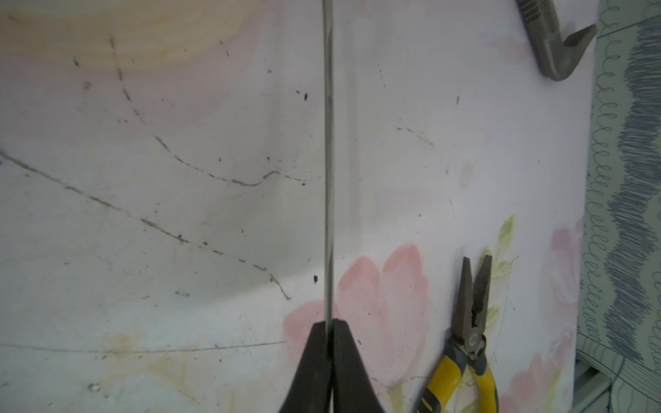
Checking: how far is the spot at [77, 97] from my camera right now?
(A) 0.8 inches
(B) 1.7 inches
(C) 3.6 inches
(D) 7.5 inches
(C)
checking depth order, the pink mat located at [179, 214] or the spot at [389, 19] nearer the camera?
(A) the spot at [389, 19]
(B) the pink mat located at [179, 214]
(B)
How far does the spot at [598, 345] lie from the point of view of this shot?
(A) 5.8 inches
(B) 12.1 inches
(B)
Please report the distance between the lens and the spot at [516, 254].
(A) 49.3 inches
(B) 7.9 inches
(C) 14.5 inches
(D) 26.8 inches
(B)
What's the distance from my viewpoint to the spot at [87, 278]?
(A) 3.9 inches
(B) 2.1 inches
(A)
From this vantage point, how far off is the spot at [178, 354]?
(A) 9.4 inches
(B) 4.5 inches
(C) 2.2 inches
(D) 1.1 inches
(B)
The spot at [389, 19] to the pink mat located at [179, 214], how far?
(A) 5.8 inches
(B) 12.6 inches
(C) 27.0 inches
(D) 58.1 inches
(A)
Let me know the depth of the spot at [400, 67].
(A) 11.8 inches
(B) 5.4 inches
(B)
